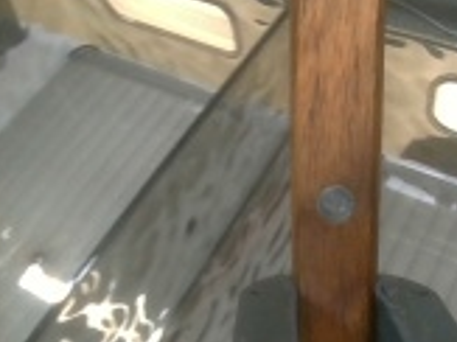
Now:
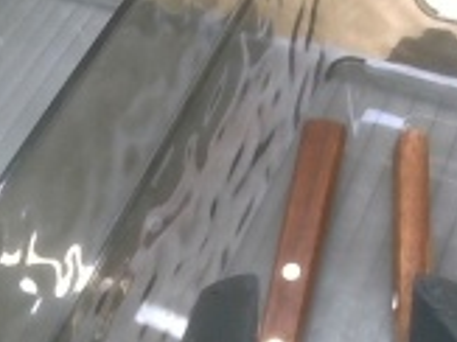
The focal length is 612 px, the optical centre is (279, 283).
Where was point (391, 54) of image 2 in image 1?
[404, 153]
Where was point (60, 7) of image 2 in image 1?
[132, 86]
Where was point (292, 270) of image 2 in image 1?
hidden
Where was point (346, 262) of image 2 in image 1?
hidden
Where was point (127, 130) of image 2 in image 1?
[192, 204]
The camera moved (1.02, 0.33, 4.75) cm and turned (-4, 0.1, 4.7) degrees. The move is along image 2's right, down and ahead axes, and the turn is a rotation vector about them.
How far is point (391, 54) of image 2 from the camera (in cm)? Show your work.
In image 1: (404, 153)
Lens distortion: small
Without the rotation = (404, 153) rotated by (4, -0.1, -4.7) degrees = (392, 98)
Parallax in y = 98 - 54 = 44 px
Pixels from centre = 98 - 283 = -185 px
Depth = (focal length * move down - pixels from centre * move ahead) / parallax = (612 * 0.33 - (-185) * 4.75) / 44 = (201.96 - (-878.75)) / 44 = 1080.71 / 44 = 24.6 cm
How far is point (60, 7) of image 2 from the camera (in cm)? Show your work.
In image 1: (132, 86)
Lens distortion: small
Without the rotation = (132, 86) rotated by (4, -0.1, -4.7) degrees = (109, 51)
Parallax in x = 109 - 60 = 49 px
Pixels from centre = 109 - 279 = -170 px
Depth = (focal length * move right - pixels from centre * move ahead) / parallax = (612 * 1.02 - (-170) * 4.75) / 49 = (624.24 - (-807.5)) / 49 = 1431.74 / 49 = 29.2 cm
